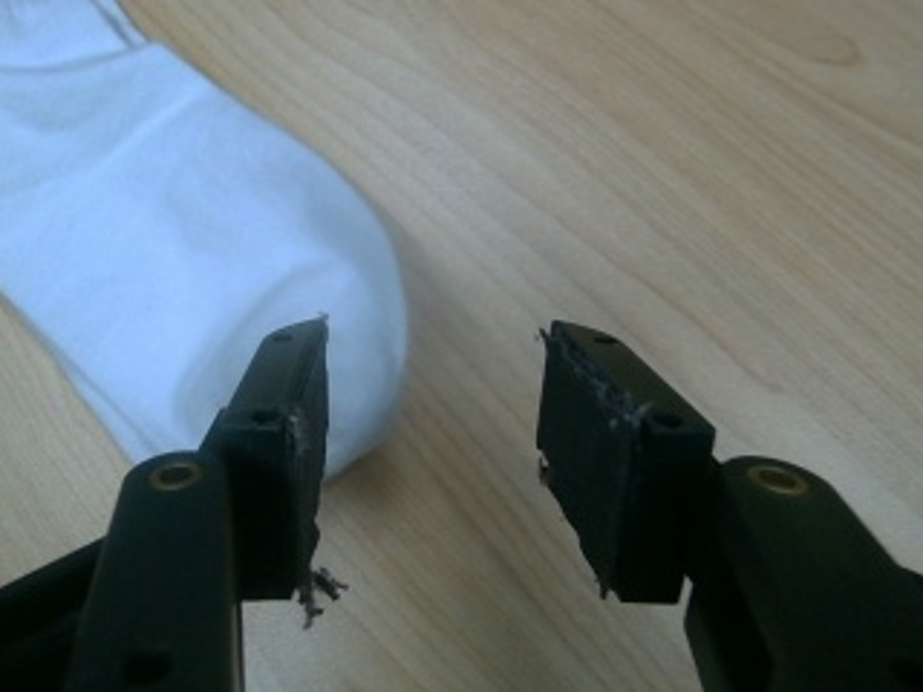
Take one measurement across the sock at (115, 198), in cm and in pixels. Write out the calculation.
Real size ≈ 8.5 cm
Endpoints: (17, 309), (215, 87)
Size in the image = √((215 − 17)² + (309 − 87)²) = 297 px
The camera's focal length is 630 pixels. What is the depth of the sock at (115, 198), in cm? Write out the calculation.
Depth = focal length × real size / size in the image = 630 × 8.5 / 297 = 18.0 cm
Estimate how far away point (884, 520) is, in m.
0.153
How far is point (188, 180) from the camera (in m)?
0.178
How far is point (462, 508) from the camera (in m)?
0.157
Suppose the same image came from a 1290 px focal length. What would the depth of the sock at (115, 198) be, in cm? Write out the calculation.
Depth = focal length × real size / size in the image = 1290 × 8.5 / 297 = 36.9 cm
